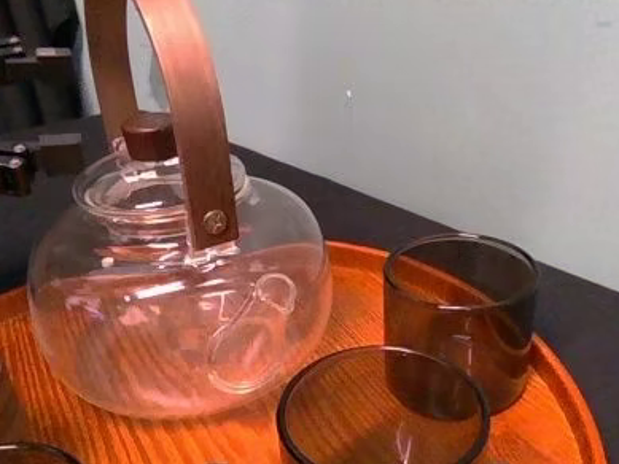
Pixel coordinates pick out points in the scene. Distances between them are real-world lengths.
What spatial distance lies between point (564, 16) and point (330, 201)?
23.5 centimetres

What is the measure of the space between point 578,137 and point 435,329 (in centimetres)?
18.7

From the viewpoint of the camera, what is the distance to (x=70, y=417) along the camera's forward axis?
292 millimetres

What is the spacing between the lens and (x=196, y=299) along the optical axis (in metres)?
0.257

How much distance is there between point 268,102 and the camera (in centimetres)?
63.4

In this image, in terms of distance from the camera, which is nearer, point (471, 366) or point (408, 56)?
point (471, 366)

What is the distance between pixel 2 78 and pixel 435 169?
0.292 meters

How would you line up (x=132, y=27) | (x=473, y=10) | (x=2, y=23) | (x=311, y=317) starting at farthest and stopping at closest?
(x=2, y=23), (x=132, y=27), (x=473, y=10), (x=311, y=317)

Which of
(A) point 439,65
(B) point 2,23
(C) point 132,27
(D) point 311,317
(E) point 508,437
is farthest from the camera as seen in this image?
(B) point 2,23

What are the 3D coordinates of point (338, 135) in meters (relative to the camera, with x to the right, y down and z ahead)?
(0.026, -0.084, 0.563)

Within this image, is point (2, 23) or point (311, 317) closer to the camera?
point (311, 317)

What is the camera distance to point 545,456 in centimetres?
24.5

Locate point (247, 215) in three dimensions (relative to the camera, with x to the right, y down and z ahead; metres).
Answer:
(-0.028, -0.007, 0.286)

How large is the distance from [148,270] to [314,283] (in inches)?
3.02

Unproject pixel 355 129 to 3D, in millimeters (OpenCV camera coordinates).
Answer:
(40, -86, 540)

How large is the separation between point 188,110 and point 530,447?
0.191 m

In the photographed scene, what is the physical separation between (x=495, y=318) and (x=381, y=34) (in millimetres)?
297

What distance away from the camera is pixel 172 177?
28.1 centimetres

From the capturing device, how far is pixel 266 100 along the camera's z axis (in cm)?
63.5

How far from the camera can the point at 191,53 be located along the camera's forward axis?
0.230 metres

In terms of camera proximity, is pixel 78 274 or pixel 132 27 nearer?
pixel 78 274

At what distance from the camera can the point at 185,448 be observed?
0.267 meters

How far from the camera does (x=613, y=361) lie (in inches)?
12.17
